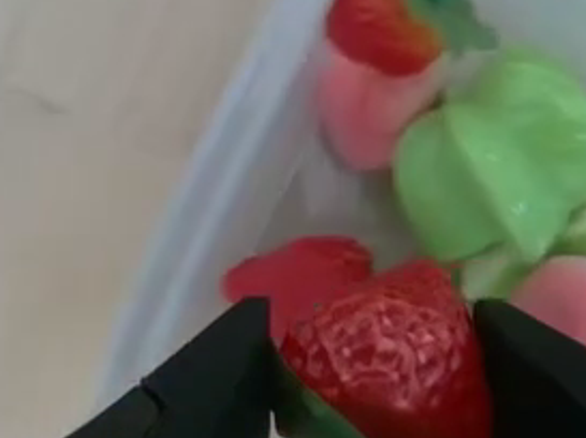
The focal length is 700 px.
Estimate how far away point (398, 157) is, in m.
0.148
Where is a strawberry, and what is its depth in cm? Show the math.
Position in the image: (383, 348)
Endpoints: (343, 417), (476, 338)
Apparent size = sqrt((476 - 343)^2 + (417 - 338)^2) = 155 px
Actual size: about 2.1 cm
Depth = focal length * actual size / apparent size = 700 * 2.1 / 155 = 9.5 cm
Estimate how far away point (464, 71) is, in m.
0.140
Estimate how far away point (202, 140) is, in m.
0.169
